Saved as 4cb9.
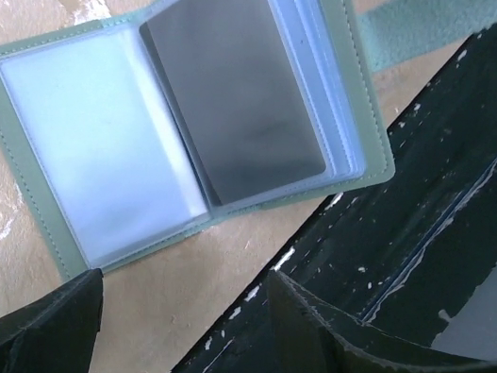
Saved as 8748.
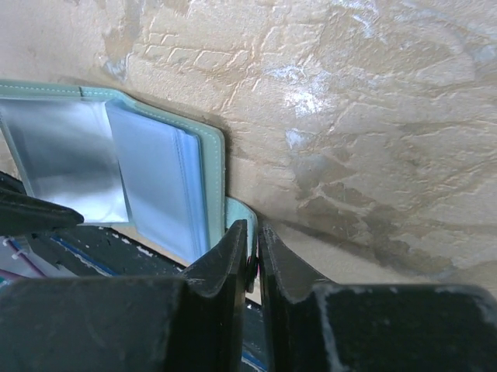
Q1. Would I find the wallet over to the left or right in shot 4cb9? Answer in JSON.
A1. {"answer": "left"}

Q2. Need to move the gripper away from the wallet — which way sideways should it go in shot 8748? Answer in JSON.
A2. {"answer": "right"}

